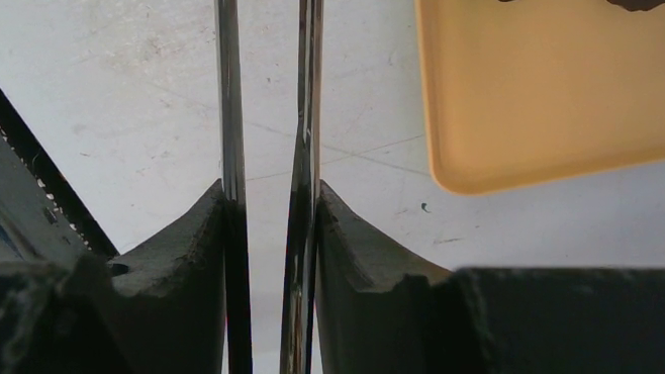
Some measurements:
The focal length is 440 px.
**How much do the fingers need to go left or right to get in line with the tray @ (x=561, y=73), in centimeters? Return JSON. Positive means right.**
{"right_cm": 18.1}

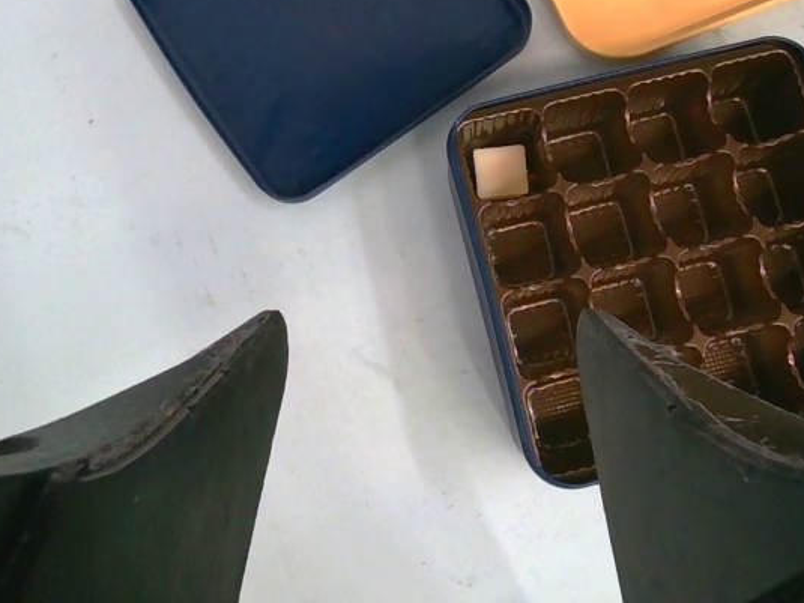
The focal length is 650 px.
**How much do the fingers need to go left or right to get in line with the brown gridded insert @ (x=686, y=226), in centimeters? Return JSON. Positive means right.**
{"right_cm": 13.3}

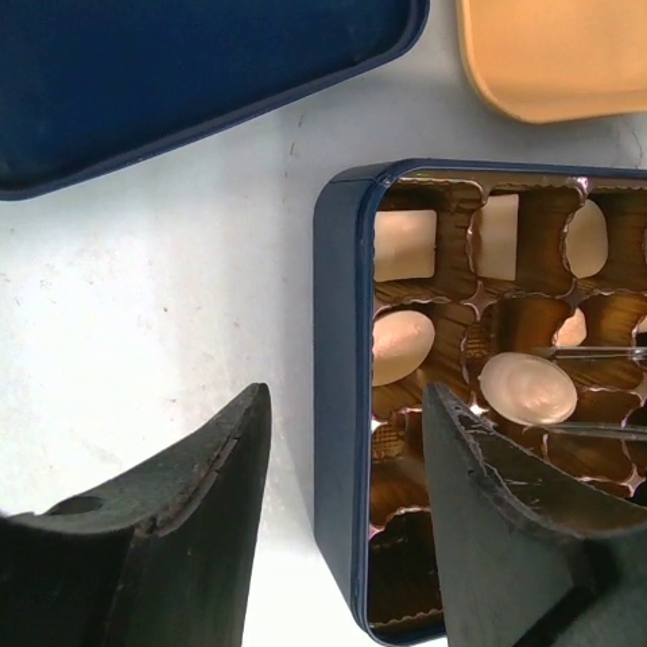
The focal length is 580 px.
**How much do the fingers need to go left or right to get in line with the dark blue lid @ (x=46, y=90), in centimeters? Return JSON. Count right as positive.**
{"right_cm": -10.2}

